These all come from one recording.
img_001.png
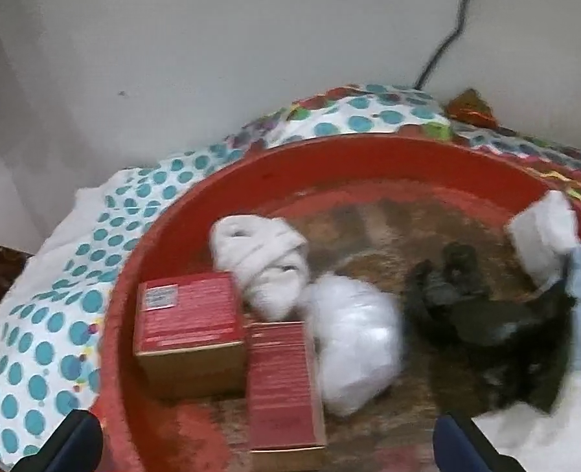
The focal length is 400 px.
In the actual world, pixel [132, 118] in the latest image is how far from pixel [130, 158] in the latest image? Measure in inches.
3.5
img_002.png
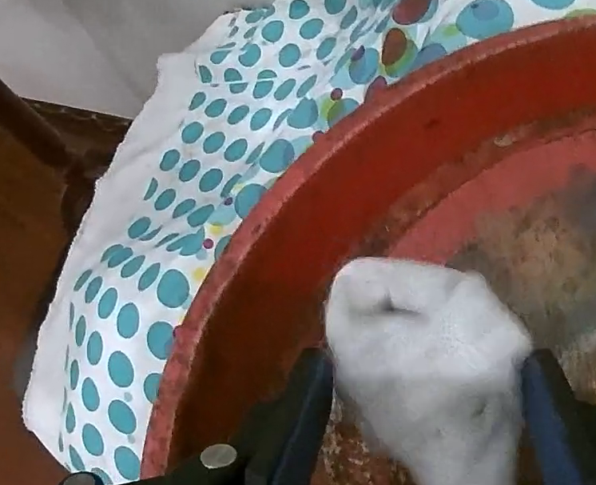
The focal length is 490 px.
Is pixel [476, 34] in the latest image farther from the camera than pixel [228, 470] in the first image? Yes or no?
Yes.
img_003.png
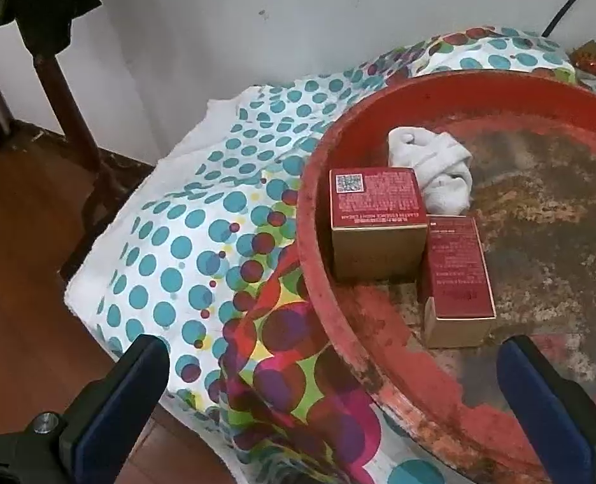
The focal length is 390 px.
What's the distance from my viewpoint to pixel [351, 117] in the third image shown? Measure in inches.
9.7
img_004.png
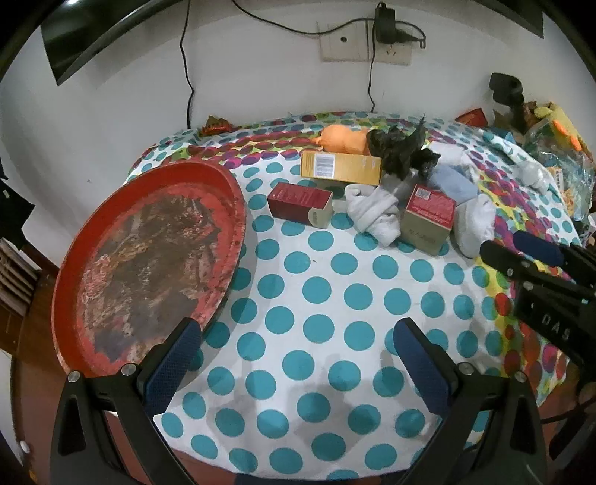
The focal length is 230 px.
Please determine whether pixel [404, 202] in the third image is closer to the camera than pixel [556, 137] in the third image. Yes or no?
Yes.
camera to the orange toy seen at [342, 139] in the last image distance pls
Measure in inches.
10.6
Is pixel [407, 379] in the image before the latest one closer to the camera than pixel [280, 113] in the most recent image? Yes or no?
Yes.
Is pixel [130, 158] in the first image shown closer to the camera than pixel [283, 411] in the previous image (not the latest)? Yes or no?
No.
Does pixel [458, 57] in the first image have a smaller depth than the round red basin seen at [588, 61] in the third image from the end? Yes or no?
No.
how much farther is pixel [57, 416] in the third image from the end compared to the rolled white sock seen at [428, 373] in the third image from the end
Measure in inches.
10.4
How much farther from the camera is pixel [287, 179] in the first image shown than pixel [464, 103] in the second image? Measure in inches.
5.7
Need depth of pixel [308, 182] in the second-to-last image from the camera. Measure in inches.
8.1
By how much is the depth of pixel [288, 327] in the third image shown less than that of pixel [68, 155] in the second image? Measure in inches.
27.3
